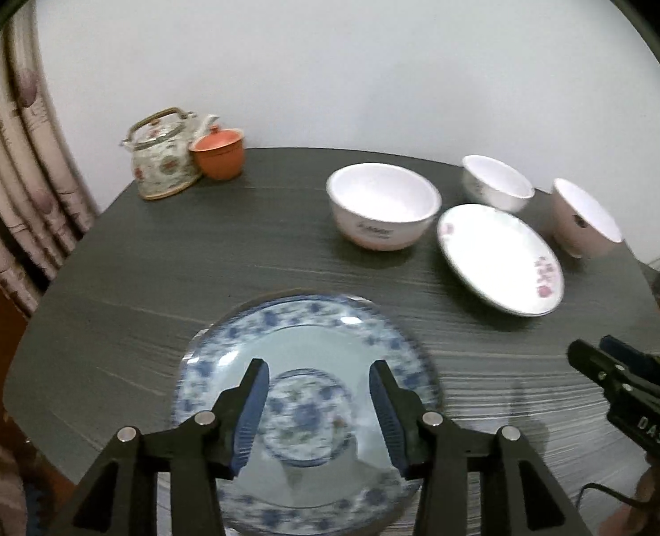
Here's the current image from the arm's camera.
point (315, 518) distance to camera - 12.2 centimetres
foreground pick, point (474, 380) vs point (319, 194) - point (474, 380)
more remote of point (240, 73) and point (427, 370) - point (240, 73)
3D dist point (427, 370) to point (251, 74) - 52.0 centimetres
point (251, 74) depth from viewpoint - 39.4 centimetres
